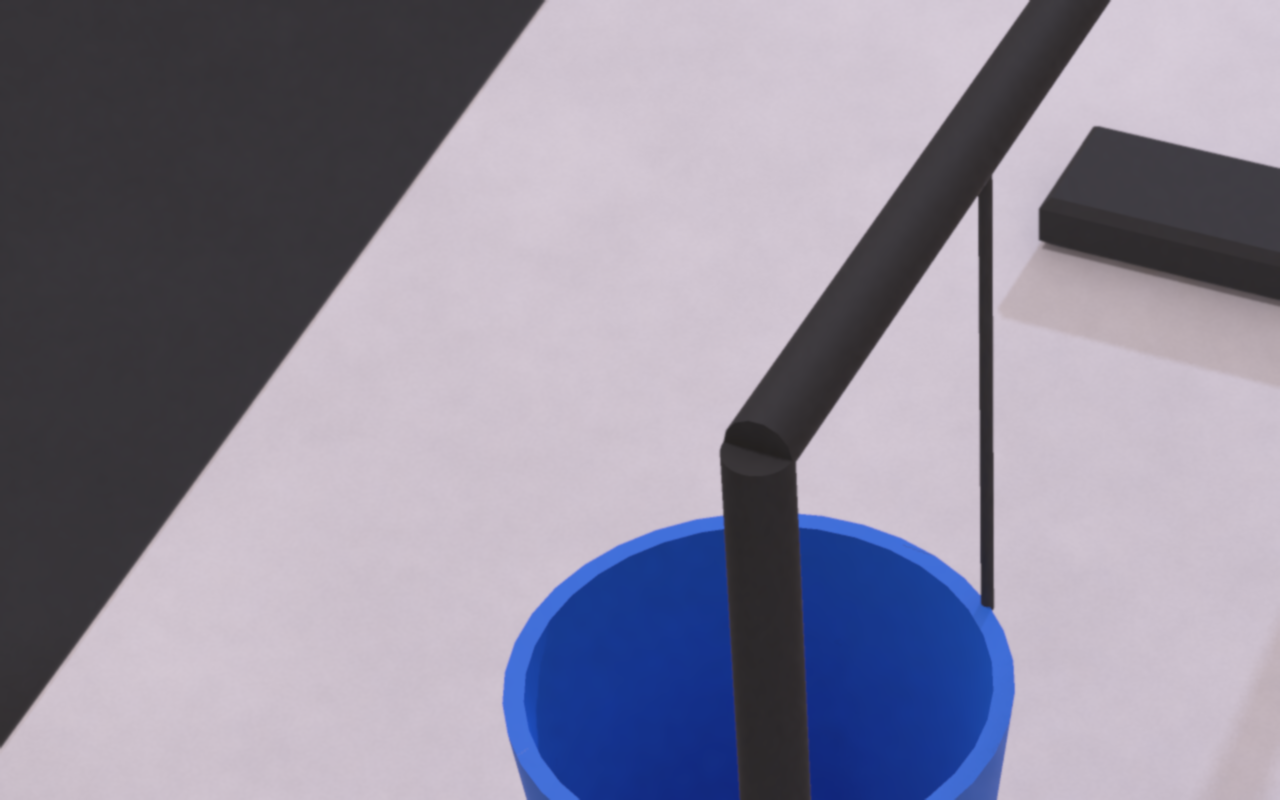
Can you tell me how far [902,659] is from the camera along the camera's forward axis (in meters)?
0.614

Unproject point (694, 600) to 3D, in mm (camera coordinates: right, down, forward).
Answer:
(8, 29, 617)

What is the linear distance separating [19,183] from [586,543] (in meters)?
1.335

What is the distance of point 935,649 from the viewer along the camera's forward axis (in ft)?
1.991

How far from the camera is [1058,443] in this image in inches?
31.61

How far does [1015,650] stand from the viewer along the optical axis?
2.493 feet

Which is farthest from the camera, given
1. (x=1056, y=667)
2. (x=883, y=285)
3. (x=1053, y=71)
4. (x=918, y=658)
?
(x=1056, y=667)

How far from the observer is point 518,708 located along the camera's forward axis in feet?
1.920

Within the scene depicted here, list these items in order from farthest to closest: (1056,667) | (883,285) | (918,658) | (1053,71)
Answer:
(1056,667)
(918,658)
(1053,71)
(883,285)

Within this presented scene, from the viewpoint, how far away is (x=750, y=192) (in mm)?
869

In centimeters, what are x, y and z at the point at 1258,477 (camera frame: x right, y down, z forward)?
(11.7, 1.5, 79.2)

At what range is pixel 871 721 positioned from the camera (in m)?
0.624

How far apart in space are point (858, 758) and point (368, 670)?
0.159m

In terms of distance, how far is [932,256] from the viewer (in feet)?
1.712

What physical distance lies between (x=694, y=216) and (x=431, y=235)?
0.178 ft

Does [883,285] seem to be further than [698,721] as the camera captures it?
No

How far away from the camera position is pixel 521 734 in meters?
0.581

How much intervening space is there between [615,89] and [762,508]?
0.413m

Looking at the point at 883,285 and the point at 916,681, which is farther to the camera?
the point at 916,681

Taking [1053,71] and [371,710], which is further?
[371,710]

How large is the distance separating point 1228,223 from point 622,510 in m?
0.137

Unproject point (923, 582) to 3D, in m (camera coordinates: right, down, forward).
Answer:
(0.041, 0.026, 0.603)

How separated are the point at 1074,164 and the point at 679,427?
0.339 feet
